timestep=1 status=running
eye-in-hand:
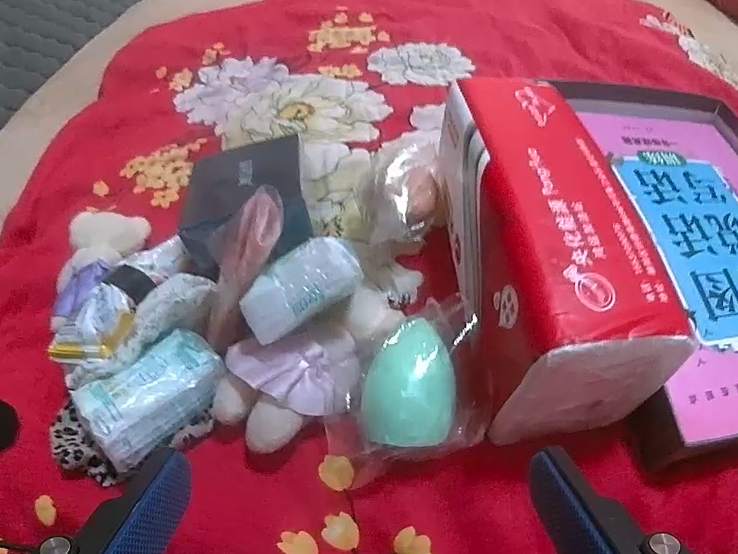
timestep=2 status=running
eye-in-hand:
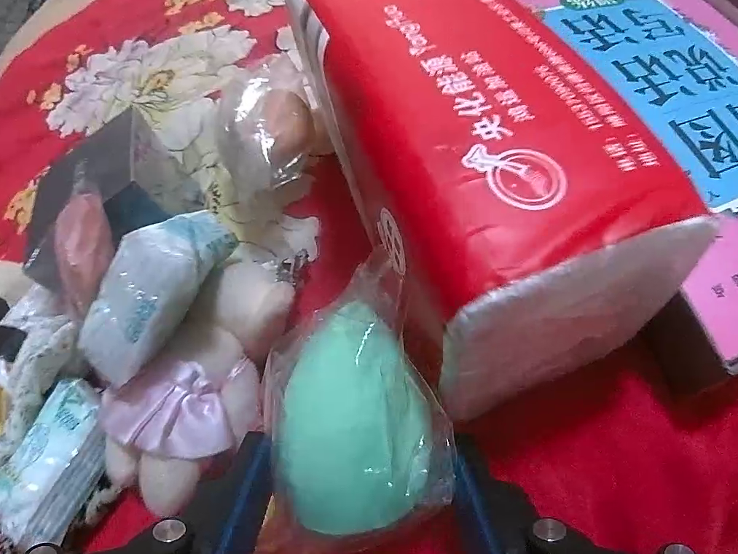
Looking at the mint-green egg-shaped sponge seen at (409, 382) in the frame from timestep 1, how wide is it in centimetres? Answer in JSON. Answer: {"estimate_cm": 4.0}
